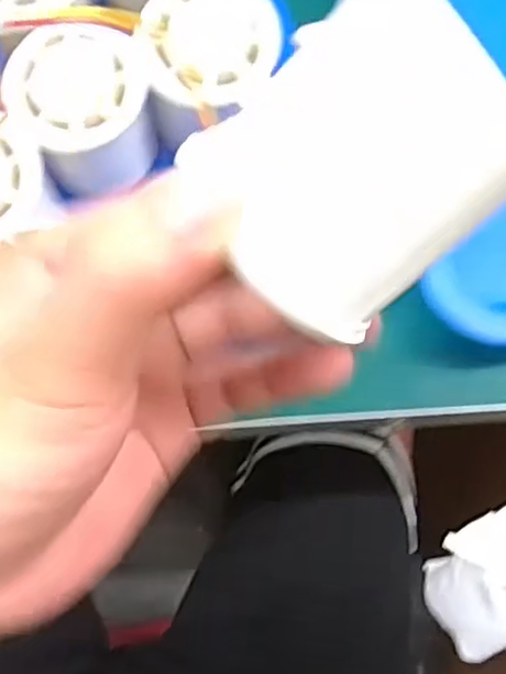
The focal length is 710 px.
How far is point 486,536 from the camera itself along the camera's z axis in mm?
249

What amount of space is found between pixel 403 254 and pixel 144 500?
0.349 feet

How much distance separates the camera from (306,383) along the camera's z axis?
0.620 ft

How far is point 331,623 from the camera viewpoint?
0.460 metres

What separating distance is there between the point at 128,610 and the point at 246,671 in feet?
1.789

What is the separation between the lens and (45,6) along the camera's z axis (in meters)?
0.318

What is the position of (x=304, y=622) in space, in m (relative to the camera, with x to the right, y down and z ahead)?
(0.034, 0.191, 0.455)

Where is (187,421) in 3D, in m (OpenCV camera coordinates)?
(-0.019, 0.026, 0.208)

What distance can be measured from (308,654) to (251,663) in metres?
0.038

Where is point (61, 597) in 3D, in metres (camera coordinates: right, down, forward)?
(-0.050, 0.069, 0.179)

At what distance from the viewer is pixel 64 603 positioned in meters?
0.181

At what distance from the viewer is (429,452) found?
585 mm

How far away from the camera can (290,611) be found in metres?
0.458

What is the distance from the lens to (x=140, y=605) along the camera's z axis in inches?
37.08

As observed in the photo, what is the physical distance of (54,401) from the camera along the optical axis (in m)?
0.141
